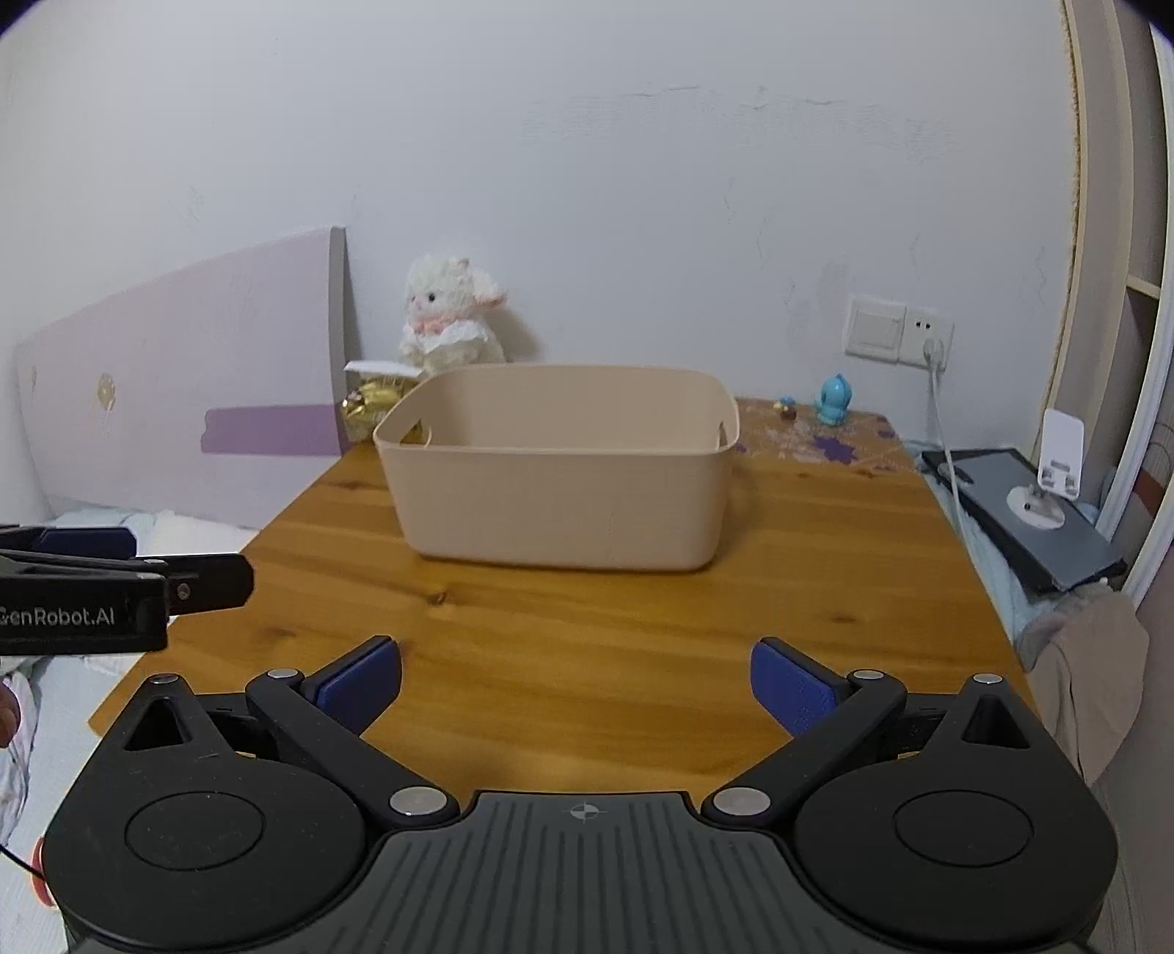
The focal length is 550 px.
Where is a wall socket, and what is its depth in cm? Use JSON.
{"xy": [899, 331], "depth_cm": 68.1}
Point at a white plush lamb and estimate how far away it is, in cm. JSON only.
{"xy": [448, 316], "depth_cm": 70.8}
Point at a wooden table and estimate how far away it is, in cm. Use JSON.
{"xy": [588, 646], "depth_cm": 39.2}
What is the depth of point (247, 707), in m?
0.079
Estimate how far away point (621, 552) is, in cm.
43.5
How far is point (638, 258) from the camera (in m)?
0.721
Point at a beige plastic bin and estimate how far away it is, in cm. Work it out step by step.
Location: (566, 478)
Edges: (378, 456), (730, 474)
Apparent size = √((730 − 378)² + (474 − 456)²) = 352 px
Physical size ≈ 27.3 cm
Distance from the camera = focal length × physical size ÷ apparent size = 550 × 27.3 ÷ 352 = 42.7 cm
